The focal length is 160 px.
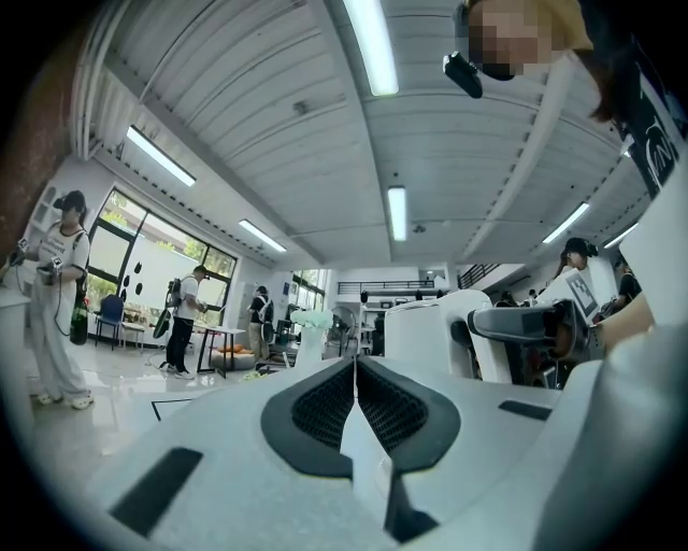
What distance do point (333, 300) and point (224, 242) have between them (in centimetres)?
365.8

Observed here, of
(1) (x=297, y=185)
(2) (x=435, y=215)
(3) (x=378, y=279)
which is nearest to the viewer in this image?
(1) (x=297, y=185)

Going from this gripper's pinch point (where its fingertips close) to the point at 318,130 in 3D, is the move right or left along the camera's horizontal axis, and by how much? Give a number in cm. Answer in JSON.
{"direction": "left", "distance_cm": 32.4}

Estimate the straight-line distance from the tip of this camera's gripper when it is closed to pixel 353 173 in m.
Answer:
2.26

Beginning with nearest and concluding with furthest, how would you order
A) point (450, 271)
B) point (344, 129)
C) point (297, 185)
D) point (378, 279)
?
point (344, 129)
point (297, 185)
point (450, 271)
point (378, 279)

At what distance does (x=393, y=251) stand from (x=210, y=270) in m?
4.55

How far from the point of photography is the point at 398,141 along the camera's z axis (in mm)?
1428

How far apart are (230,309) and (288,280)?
2.13 meters

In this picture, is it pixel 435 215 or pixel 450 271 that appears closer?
pixel 435 215

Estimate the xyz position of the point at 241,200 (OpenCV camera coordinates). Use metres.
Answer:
(-1.670, -1.159, 2.132)

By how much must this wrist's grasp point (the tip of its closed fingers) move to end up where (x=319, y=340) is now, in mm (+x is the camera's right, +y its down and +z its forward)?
(-101, 159, 390)

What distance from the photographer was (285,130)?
1.35m

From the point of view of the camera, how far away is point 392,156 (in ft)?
5.31

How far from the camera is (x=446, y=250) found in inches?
139.91

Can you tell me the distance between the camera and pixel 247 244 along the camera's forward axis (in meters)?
3.98

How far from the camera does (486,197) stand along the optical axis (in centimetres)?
189.4

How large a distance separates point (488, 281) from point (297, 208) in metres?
6.50

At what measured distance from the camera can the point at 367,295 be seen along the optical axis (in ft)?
11.03

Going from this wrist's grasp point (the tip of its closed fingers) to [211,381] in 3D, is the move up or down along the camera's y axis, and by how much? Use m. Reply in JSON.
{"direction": "down", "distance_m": 1.471}

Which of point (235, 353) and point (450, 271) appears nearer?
point (235, 353)

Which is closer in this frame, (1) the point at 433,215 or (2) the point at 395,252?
(1) the point at 433,215

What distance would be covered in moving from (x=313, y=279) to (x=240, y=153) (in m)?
4.09

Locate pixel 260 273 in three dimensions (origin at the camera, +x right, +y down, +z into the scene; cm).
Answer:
(-260.0, -3.5, 445.9)

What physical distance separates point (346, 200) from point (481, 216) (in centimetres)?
236.5

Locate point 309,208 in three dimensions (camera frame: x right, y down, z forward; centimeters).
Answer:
(-67.2, -113.6, 260.1)

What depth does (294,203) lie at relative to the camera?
2.50m

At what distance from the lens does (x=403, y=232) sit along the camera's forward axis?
2.48m
